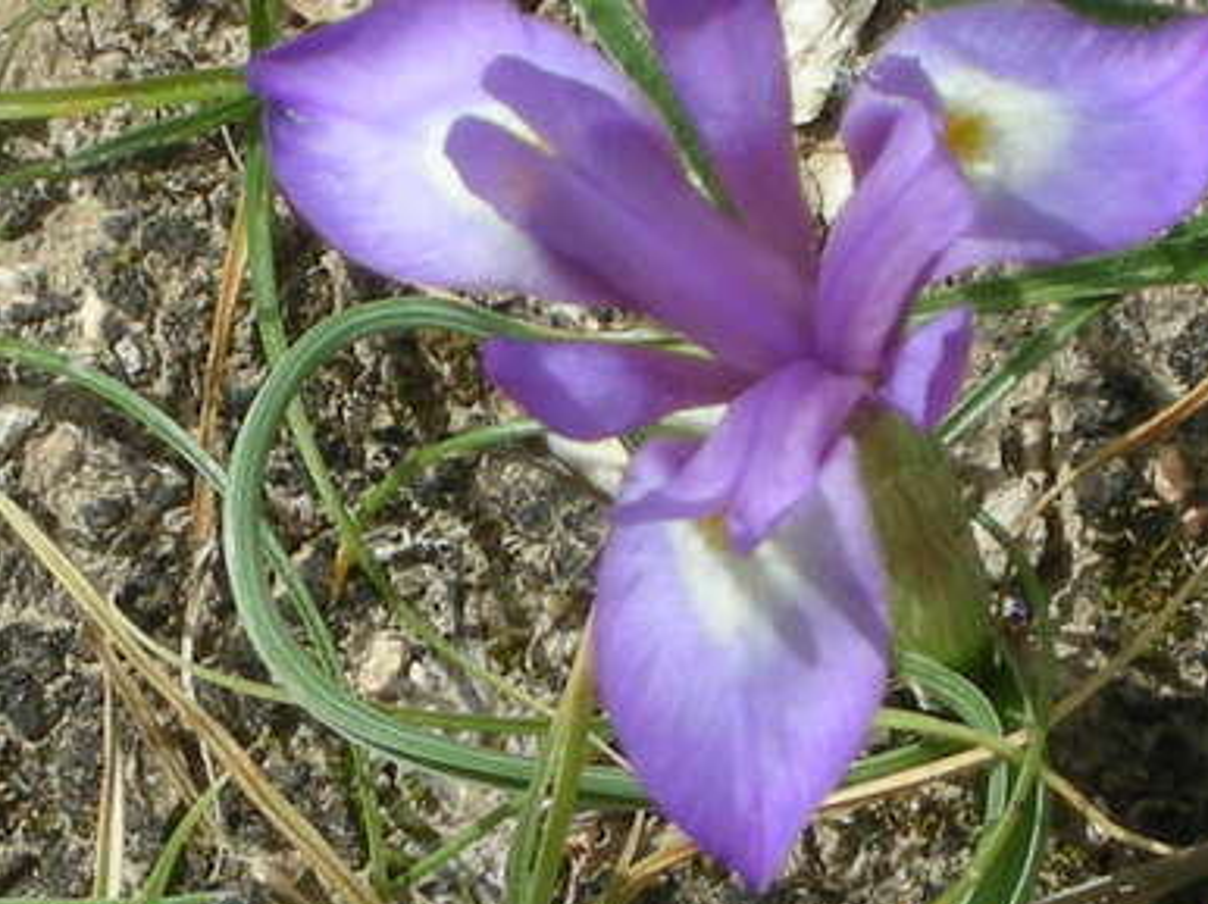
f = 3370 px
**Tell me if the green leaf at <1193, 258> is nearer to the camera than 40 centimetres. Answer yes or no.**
Yes

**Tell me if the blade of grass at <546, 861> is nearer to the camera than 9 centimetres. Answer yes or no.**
No

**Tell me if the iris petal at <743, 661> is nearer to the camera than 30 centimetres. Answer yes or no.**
Yes

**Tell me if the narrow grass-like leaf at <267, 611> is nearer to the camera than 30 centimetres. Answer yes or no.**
Yes

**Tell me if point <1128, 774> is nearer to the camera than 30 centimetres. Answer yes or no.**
Yes

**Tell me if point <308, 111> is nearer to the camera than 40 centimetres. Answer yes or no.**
Yes

